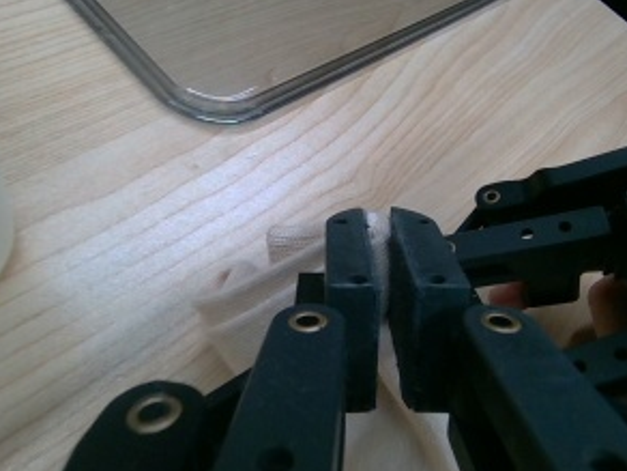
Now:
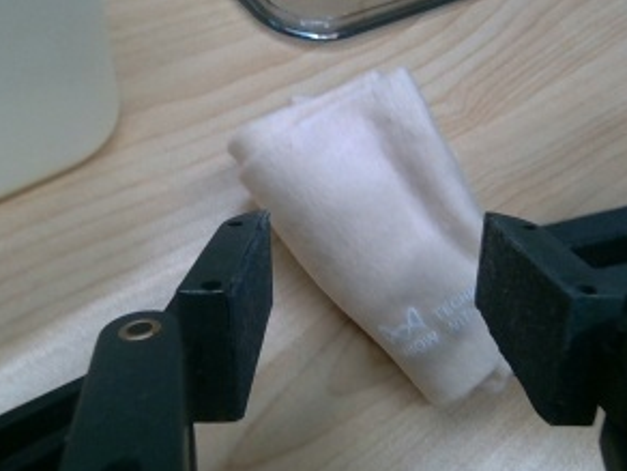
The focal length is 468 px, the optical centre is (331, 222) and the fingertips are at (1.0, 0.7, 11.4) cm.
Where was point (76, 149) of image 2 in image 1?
out of view
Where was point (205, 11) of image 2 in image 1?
[102, 92]
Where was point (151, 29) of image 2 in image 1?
[42, 117]
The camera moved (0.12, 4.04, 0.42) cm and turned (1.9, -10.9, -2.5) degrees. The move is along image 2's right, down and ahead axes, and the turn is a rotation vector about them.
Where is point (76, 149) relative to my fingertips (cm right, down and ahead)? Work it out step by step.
Same point in image 1: out of view, so can't triangulate
Depth by eye: about 13.7 cm
Right of the camera = (x - centre x) * depth / focal length = (76 - 331) * 13.7 / 468 = -7.5 cm
Down from the camera = (y - centre y) * depth / focal length = (149 - 222) * 13.7 / 468 = -2.1 cm
From the fingertips = (right, down, depth) - fingertips = (-7.5, -2.1, 13.7) - (1.0, 0.7, 11.4) = (-8.5, -2.8, 2.3) cm
Would the fingertips close on that exact spot? no
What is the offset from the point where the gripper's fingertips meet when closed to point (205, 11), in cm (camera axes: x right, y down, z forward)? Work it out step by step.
Same point in image 1: (102, 92)
Lens distortion: small
With the camera's turn undone = (102, 92) rotated by (-1.9, 10.9, 2.5) degrees = (210, 110)
Parallax in y = 110 - 11 = 99 px
Pixels from centre = 110 - 222 = -112 px
Depth = (focal length * move down - pixels from centre * move ahead) / parallax = (468 * 4.04 - (-112) * 0.42) / 99 = (1890.72 - (-47.04)) / 99 = 1937.76 / 99 = 19.6 cm
Right of the camera = (x - centre x) * depth / focal length = (205 - 331) * 19.6 / 468 = -5.3 cm
Down from the camera = (y - centre y) * depth / focal length = (11 - 222) * 19.6 / 468 = -8.8 cm
From the fingertips = (right, down, depth) - fingertips = (-5.3, -8.8, 19.6) - (1.0, 0.7, 11.4) = (-6.3, -9.5, 8.2) cm
Would the fingertips close on that exact spot? no
